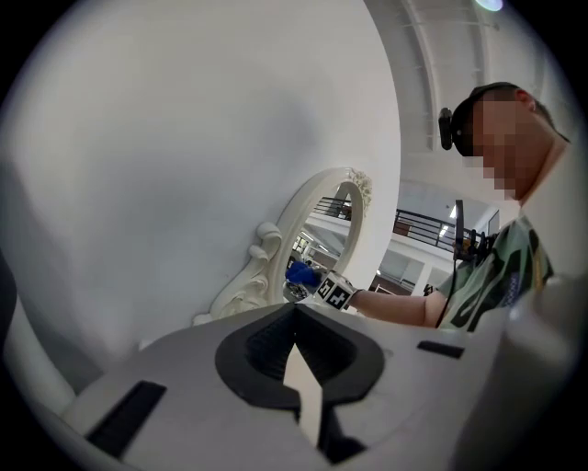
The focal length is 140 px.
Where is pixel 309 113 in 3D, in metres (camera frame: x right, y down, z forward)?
(0.046, -0.354, 0.329)

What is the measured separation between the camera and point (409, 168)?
371.1cm

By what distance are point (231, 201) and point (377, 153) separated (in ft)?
2.928

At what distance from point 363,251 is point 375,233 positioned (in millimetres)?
266

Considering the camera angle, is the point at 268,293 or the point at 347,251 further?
the point at 347,251

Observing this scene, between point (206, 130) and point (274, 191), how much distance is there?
0.204 m

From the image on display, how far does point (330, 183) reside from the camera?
0.408 meters

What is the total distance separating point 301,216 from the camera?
1.200 feet

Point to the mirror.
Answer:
(317, 231)

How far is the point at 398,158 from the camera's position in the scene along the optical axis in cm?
112.6

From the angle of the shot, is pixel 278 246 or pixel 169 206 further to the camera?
pixel 278 246

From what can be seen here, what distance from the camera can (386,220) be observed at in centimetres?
127.3

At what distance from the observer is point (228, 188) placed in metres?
0.267

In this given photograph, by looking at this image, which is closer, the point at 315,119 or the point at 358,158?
the point at 315,119

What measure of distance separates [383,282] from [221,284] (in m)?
7.441

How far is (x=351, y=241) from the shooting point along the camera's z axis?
28.40 inches

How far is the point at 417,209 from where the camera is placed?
3.892m

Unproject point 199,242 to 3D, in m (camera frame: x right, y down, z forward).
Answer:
(-0.195, 0.016, 0.259)
